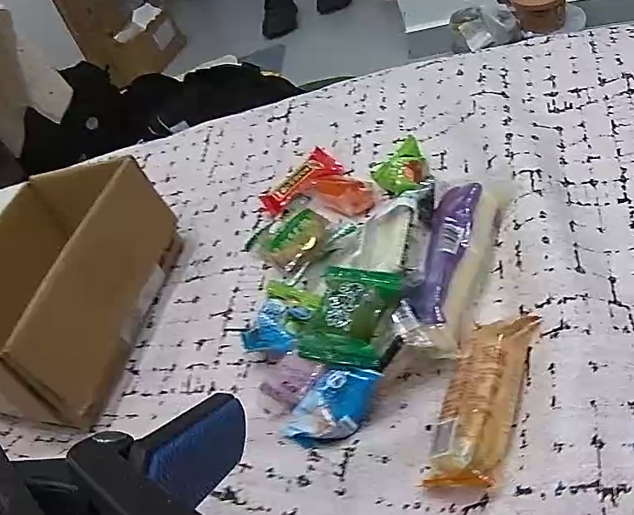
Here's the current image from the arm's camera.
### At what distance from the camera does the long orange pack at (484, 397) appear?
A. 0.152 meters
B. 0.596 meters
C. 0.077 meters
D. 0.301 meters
D.

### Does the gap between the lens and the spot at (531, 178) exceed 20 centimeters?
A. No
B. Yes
B.

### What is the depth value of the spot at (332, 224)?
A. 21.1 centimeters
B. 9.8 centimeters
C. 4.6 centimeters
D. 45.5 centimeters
D.

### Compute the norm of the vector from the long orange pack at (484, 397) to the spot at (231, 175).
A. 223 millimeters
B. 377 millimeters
B.

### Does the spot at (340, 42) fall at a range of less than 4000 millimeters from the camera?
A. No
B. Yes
B.

